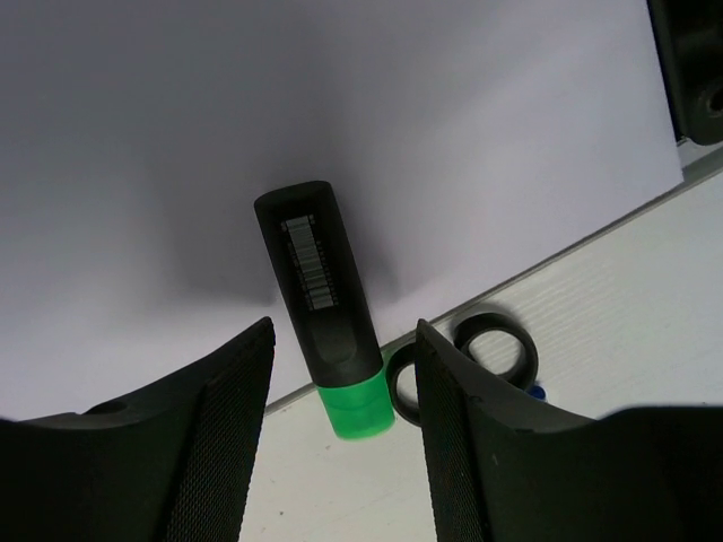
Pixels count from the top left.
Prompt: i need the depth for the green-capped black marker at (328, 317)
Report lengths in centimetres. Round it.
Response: The camera is 15 centimetres from the green-capped black marker at (328, 317).

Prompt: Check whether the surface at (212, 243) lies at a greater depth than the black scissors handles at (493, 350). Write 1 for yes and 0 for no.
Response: 0

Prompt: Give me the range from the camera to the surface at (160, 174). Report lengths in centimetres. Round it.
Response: It's 13 centimetres away.

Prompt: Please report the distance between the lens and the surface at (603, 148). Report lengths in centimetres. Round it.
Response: Approximately 14 centimetres.

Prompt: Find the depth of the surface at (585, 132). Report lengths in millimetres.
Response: The depth is 137 millimetres.

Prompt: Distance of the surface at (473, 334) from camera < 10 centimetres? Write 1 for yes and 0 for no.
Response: 0

